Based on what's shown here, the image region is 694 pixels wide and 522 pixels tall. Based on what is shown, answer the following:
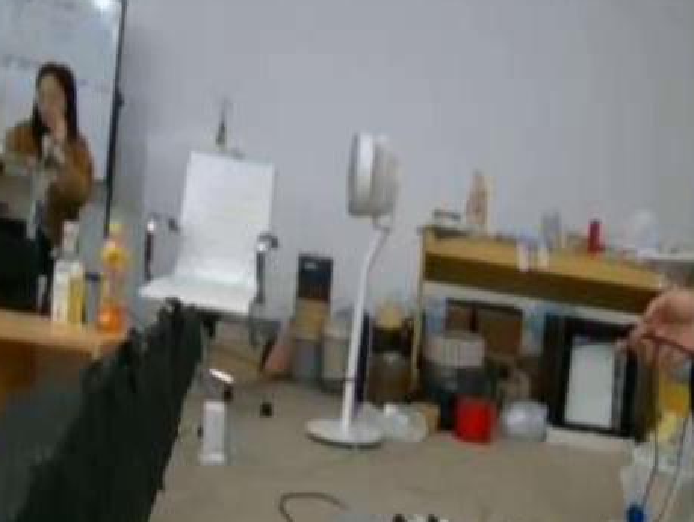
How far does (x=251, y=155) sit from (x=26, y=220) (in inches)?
64.28

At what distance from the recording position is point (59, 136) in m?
3.917

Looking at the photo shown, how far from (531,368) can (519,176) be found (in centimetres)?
95.6

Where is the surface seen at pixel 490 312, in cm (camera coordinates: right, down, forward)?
(87.5, 22.6, 434.9)

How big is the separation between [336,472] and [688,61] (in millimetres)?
3406

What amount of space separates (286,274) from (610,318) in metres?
2.012

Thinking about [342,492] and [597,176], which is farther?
[597,176]

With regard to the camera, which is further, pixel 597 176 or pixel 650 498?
pixel 597 176

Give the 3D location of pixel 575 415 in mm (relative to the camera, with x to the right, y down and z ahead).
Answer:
(1236, 617, 3813)

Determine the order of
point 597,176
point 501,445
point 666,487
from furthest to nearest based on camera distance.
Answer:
point 597,176 → point 501,445 → point 666,487

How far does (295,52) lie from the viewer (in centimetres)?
479.5

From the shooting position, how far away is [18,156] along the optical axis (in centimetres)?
321.3

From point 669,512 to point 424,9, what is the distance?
3323 millimetres

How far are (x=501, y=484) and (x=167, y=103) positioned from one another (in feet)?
9.862

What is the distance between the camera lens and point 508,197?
15.414 feet

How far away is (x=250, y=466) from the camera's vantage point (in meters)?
2.662

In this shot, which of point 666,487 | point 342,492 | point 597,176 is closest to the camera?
point 666,487

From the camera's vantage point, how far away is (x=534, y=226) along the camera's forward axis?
4.685m

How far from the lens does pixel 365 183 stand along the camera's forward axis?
120.67 inches

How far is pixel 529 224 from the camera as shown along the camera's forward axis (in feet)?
15.374

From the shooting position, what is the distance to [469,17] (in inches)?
186.51

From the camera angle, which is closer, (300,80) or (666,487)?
(666,487)

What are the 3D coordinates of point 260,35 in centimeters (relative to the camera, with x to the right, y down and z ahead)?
(-51.1, -105.6, 480.9)
